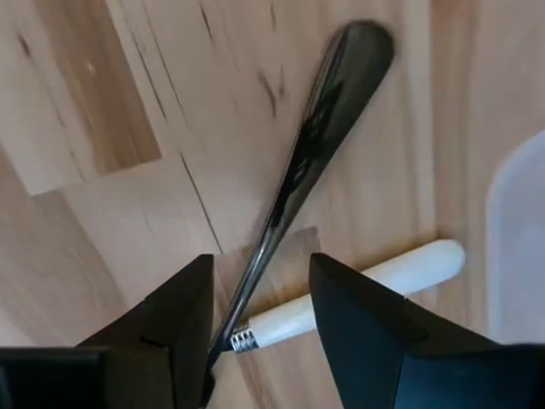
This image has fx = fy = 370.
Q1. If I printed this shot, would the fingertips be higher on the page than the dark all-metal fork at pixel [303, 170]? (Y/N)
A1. N

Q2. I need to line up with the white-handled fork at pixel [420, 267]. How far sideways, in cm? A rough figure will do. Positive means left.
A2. -6

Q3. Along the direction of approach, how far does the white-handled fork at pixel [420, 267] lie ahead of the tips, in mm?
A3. 25

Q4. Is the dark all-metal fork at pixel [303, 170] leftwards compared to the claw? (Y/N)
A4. N

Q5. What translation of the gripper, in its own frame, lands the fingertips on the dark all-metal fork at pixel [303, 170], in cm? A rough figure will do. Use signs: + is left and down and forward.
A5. -1, -3, 2

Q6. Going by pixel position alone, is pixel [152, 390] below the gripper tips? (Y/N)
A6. Y

